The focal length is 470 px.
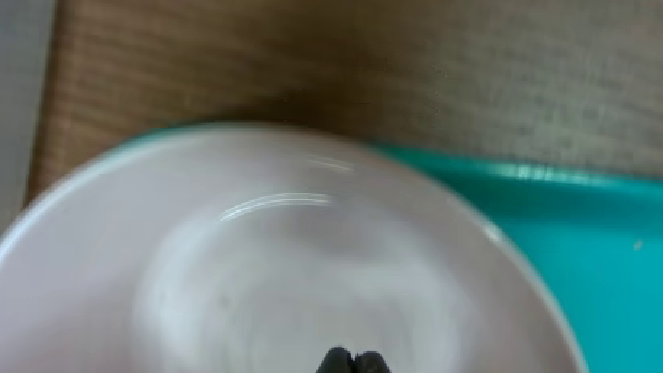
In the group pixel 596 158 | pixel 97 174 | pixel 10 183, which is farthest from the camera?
pixel 10 183

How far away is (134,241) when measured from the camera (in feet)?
0.376

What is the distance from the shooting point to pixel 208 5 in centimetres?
12.9

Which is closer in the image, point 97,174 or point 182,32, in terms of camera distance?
point 97,174

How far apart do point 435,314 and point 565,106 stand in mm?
62

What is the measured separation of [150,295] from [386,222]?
65 mm

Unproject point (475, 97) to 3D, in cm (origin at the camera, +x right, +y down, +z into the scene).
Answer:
(3.7, -2.3, 11.9)

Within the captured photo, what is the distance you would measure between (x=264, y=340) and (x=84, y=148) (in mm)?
75

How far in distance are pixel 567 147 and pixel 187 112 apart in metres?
0.101

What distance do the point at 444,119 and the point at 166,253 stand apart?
7.9cm

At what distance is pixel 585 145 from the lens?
116 millimetres

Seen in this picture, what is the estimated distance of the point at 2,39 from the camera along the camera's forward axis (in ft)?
0.452

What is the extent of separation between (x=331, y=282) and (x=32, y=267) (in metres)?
0.067

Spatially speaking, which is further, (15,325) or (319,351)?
(319,351)

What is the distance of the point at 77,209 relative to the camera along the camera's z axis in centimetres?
9.9

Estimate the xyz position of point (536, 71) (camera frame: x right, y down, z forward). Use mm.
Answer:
(52, -29, 117)

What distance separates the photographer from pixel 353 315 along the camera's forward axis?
0.124 m

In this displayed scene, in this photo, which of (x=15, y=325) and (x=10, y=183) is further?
(x=10, y=183)

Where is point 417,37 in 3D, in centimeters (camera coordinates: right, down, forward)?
(2.2, -3.8, 12.1)

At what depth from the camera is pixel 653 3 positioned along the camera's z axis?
0.112 m

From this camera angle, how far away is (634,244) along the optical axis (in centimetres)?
11.4

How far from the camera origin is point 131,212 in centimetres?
10.8

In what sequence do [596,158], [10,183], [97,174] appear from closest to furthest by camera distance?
1. [97,174]
2. [596,158]
3. [10,183]
